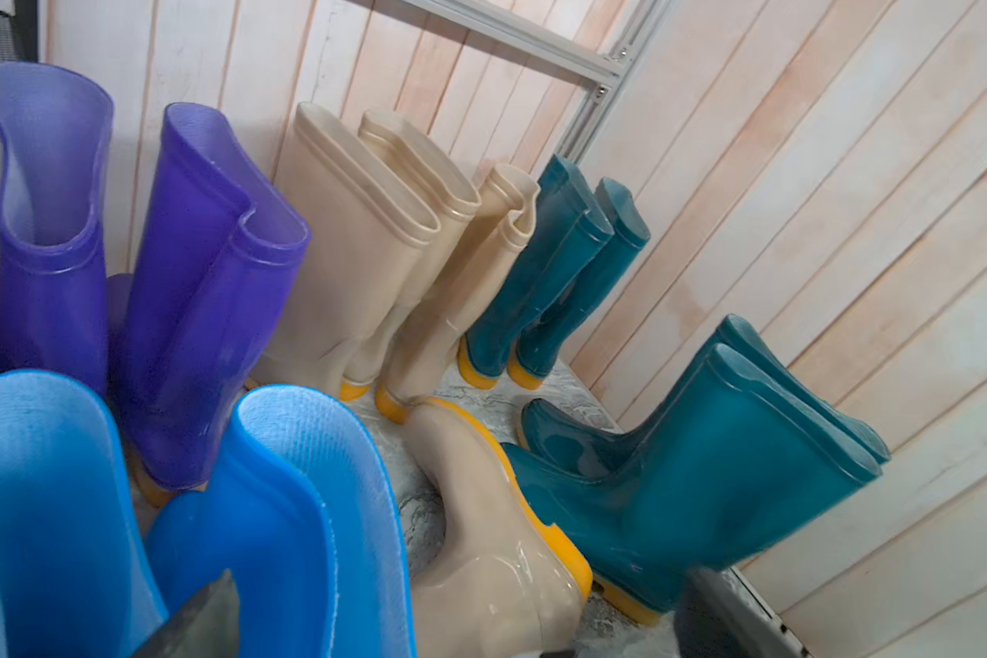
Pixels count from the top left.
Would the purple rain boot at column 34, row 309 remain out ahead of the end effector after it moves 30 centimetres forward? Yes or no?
no
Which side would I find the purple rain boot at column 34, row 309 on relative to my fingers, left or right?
left
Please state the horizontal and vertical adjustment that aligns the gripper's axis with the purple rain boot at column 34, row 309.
20.0 centimetres to the left, 3.0 centimetres down
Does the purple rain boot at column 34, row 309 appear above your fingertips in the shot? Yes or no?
yes
